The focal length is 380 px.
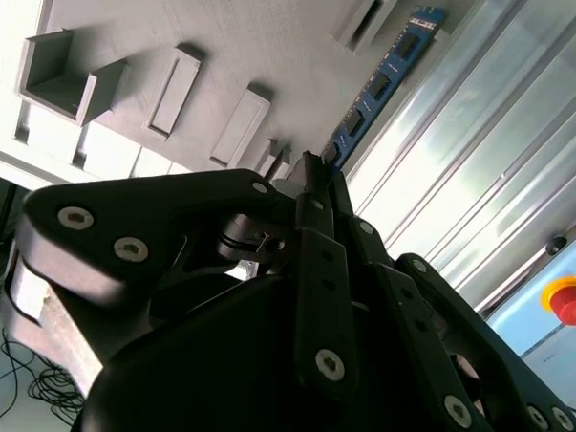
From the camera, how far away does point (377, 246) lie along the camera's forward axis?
12.4 centimetres

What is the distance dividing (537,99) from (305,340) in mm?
259

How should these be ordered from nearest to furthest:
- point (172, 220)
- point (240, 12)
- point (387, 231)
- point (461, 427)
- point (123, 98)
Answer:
point (461, 427)
point (172, 220)
point (240, 12)
point (123, 98)
point (387, 231)

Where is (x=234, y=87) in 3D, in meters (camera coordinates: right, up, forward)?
(-0.034, 0.081, 0.236)

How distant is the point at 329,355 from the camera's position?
0.228 feet

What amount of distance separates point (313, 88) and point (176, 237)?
173 mm

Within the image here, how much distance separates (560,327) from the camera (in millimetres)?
313

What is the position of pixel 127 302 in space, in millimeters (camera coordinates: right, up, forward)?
(-30, -16, 71)

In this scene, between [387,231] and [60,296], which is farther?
[387,231]

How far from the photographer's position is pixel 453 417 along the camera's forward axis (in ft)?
0.22

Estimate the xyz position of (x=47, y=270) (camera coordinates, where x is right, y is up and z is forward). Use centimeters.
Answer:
(-4.5, -1.0, 7.1)

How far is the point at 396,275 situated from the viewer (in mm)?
104

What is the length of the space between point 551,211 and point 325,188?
9.61 inches

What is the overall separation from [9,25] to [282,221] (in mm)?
230

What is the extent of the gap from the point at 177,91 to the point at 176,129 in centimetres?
3.0

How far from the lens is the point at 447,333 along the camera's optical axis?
0.353 feet

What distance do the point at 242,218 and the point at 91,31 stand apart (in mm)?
188

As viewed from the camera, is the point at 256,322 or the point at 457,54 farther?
the point at 457,54

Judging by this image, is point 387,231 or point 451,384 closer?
point 451,384

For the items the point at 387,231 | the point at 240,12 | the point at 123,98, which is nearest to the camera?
the point at 240,12

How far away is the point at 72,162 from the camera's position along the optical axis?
274mm

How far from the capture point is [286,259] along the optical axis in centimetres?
10.1

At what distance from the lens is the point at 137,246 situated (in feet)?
0.25
